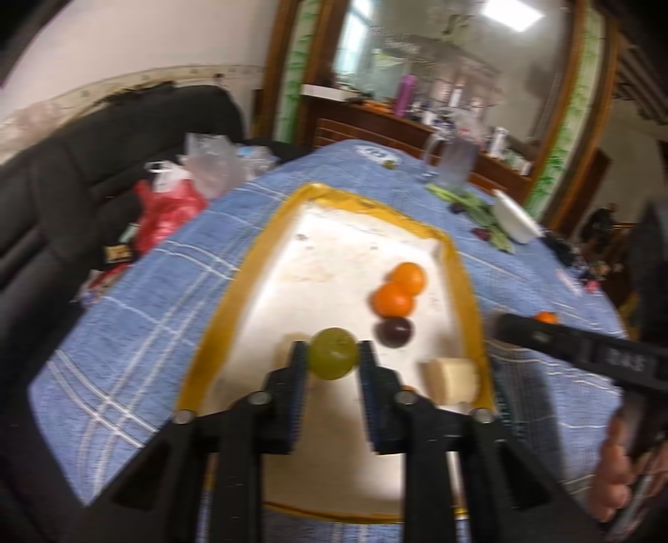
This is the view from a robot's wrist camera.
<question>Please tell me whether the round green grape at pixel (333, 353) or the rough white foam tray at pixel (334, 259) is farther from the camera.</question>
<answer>rough white foam tray</answer>
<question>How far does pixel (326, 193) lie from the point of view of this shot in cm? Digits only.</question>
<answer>28.7</answer>
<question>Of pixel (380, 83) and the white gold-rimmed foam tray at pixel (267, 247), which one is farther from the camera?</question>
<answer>pixel (380, 83)</answer>
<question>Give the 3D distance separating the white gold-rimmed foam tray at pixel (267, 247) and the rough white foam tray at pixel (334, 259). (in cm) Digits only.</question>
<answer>8.1</answer>
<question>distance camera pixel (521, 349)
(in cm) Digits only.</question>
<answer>22.8</answer>
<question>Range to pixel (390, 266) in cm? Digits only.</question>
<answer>27.9</answer>
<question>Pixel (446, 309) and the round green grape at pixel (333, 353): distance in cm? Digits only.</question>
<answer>18.0</answer>
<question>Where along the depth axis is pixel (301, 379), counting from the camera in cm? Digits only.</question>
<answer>9.6</answer>
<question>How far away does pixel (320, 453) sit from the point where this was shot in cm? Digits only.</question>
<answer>13.2</answer>
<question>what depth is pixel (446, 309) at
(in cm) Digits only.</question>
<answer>25.0</answer>
